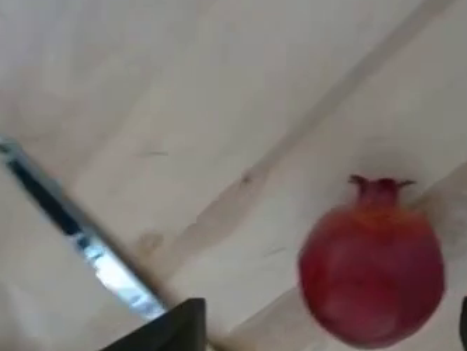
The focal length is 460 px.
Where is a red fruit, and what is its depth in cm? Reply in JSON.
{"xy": [372, 266], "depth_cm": 14.1}
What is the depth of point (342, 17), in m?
0.146
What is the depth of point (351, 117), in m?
0.159
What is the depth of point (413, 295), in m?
0.142
